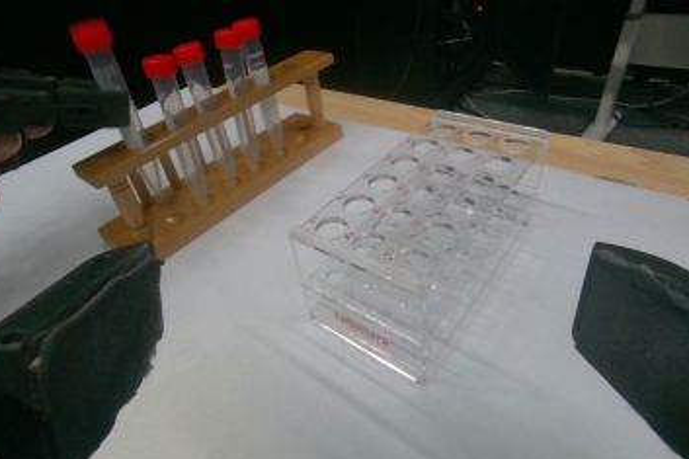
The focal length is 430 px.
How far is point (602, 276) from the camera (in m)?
0.08
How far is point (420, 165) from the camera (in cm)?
25.7
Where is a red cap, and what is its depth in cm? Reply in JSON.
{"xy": [90, 32], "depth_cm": 26.1}
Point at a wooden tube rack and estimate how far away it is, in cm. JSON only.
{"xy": [164, 217], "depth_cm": 34.7}
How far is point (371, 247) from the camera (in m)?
0.21
